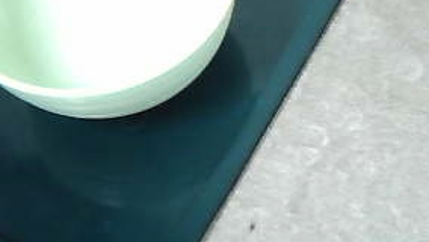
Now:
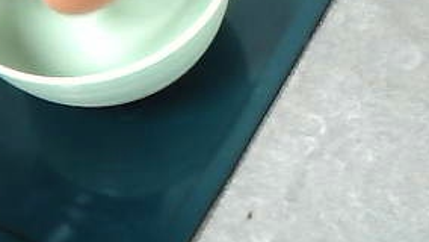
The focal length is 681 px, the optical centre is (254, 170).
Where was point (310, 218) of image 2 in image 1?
[312, 229]
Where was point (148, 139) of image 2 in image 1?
[151, 151]
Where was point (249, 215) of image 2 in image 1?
[252, 226]
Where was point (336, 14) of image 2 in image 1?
[338, 26]
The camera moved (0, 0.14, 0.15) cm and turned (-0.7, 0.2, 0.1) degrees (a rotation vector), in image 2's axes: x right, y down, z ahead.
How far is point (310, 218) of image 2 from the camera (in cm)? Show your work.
Match in image 1: (312, 229)
Lens distortion: small
With the camera's turn undone = (312, 229) rotated by (0.7, -0.2, -0.1) degrees = (310, 221)
Shift in y = 221 - 218 = 3 px, too small to triangulate
Estimated depth ≈ 31.5 cm
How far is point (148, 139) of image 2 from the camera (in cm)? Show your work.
Match in image 1: (151, 151)
Lens distortion: small
With the camera's turn undone = (151, 151) rotated by (0.7, -0.2, -0.1) degrees = (148, 143)
Shift in y = 143 - 139 = 4 px, too small to triangulate
Estimated depth ≈ 33.5 cm
